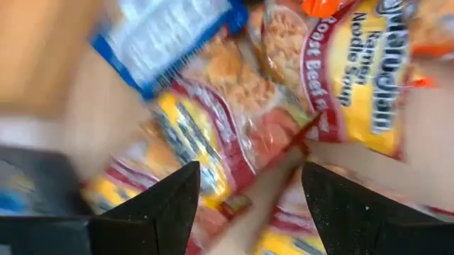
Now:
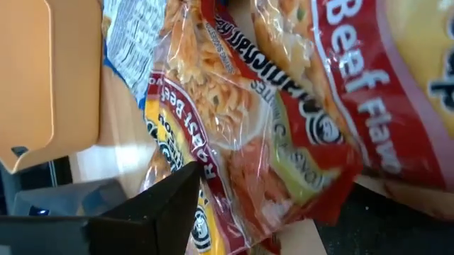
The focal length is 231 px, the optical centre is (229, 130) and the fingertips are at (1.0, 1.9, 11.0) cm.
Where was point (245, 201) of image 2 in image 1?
[259, 144]
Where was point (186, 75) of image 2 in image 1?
[219, 79]
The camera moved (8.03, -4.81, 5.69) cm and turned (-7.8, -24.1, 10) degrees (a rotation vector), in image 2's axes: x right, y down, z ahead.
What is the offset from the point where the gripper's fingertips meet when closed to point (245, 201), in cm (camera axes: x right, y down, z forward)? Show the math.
Match in image 1: (259, 144)
Lens distortion: small
With the camera's turn undone = (259, 144) rotated by (7.8, 24.1, -10) degrees = (370, 96)
Disparity in x = 370 - 245 = 125 px
Pixels from centre = 370 - 229 = 141 px
Depth = (focal length * move right - pixels from centre * move ahead) / disparity = (231 * 8.03 - 141 * 5.69) / 125 = (1854.93 - 802.29) / 125 = 1052.64 / 125 = 8.4 cm
Right of the camera = (x - centre x) * depth / focal length = (245 - 229) * 8.4 / 231 = 0.6 cm
Down from the camera = (y - centre y) * depth / focal length = (201 - 130) * 8.4 / 231 = 2.6 cm
Offset = (right, down, depth) - fingertips = (0.6, 2.6, 8.4) - (1.0, 1.9, 11.0) = (-0.4, 0.7, -2.6) cm
Between the fingers? maybe
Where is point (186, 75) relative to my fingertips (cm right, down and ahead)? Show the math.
Match in image 1: (219, 79)
Lens distortion: small
With the camera's turn undone = (219, 79) rotated by (7.8, 24.1, -10) degrees = (309, 33)
Disparity in x = 309 - 186 = 123 px
Pixels from centre = 309 - 229 = 80 px
Depth = (focal length * move right - pixels from centre * move ahead) / disparity = (231 * 8.03 - 80 * 5.69) / 123 = (1854.93 - 455.2) / 123 = 1399.73 / 123 = 11.4 cm
Right of the camera = (x - centre x) * depth / focal length = (186 - 229) * 11.4 / 231 = -2.1 cm
Down from the camera = (y - centre y) * depth / focal length = (75 - 130) * 11.4 / 231 = -2.7 cm
Offset = (right, down, depth) - fingertips = (-2.1, -2.7, 11.4) - (1.0, 1.9, 11.0) = (-3.1, -4.6, 0.4) cm
Between the fingers? no
